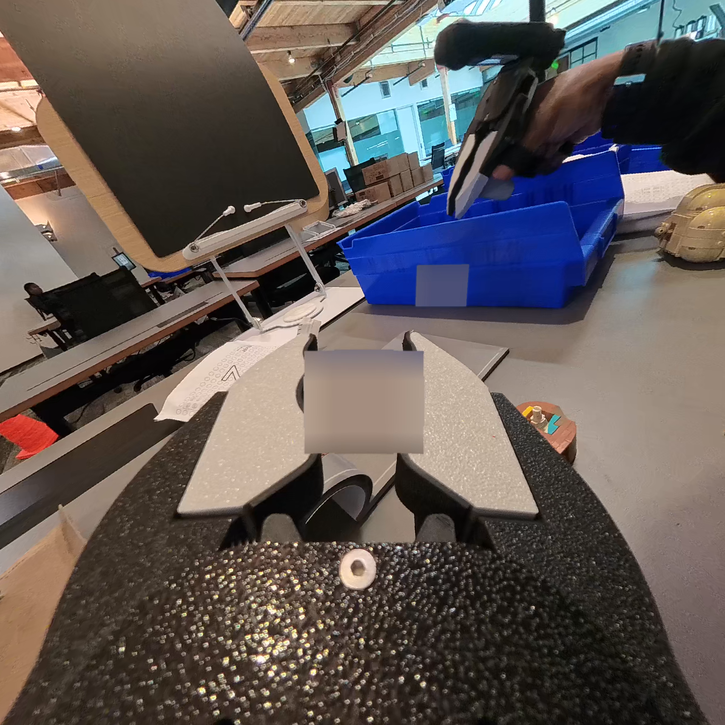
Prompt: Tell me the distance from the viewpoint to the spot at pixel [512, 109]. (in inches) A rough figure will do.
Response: 12

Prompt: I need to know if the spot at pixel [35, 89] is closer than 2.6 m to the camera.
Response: No.

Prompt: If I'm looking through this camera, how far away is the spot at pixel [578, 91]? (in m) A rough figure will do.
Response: 0.31

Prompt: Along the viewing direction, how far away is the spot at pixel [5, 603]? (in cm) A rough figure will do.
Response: 21

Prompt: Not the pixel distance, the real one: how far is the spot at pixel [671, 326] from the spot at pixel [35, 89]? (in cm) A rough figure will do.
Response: 674

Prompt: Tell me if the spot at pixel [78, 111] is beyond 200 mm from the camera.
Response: Yes.

